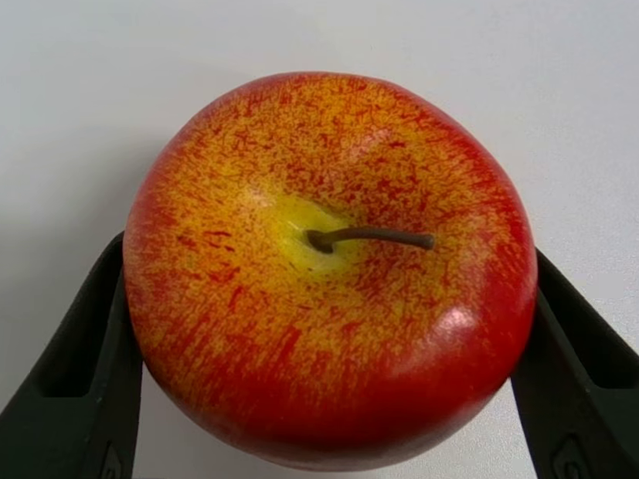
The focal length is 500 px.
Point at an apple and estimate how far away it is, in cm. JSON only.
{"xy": [334, 337], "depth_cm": 7.3}
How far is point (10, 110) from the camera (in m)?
0.165
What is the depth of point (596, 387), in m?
0.075
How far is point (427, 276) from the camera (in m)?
0.077
